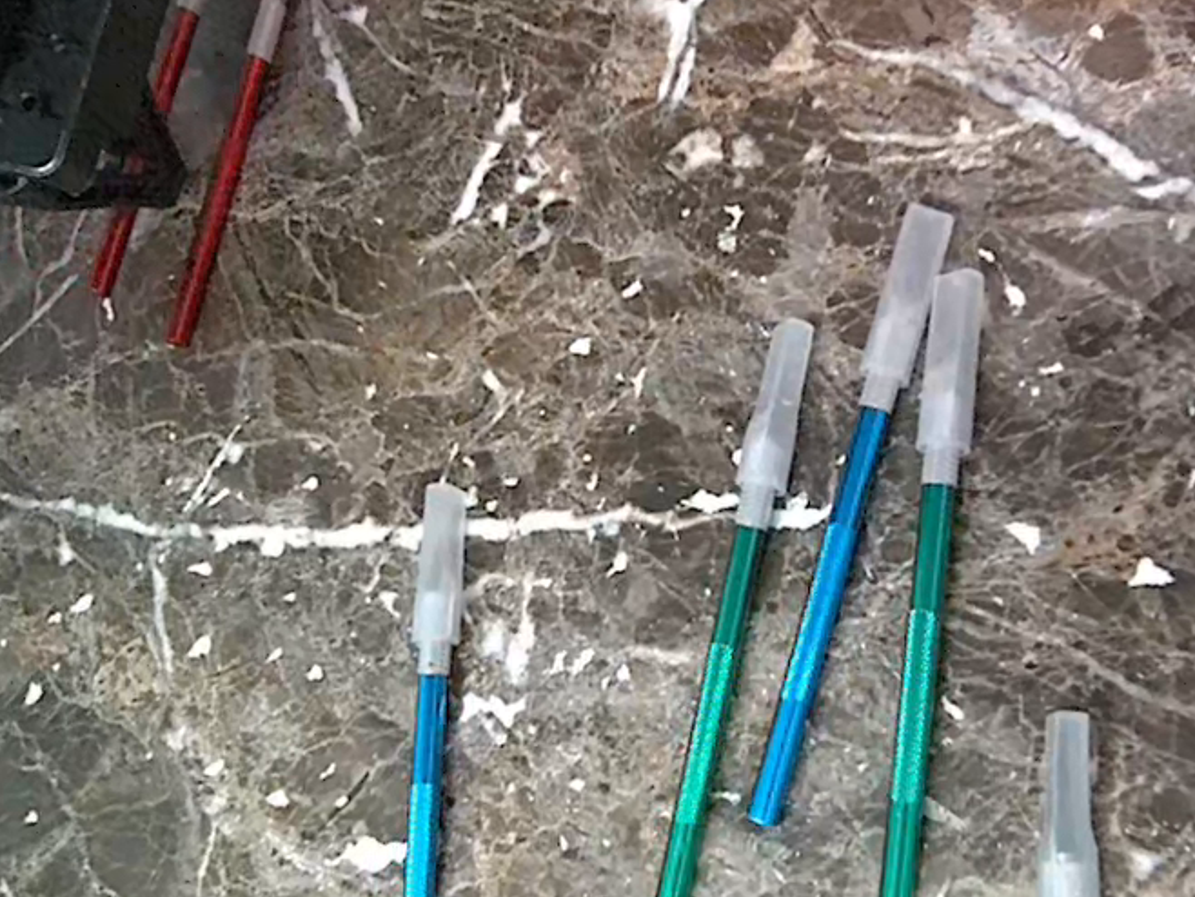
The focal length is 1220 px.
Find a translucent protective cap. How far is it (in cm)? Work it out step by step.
Location: (921, 246)
Endpoints: (875, 407), (932, 208)
Apparent size = √((932 - 875)² + (407 - 208)²) = 207 px
Actual size ≈ 4.8 cm
Distance from the camera = focal length × actual size / apparent size = 1220 × 4.8 / 207 = 28.3 cm
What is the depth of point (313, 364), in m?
0.38
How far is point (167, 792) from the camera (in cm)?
35.9
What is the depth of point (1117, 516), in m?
0.27
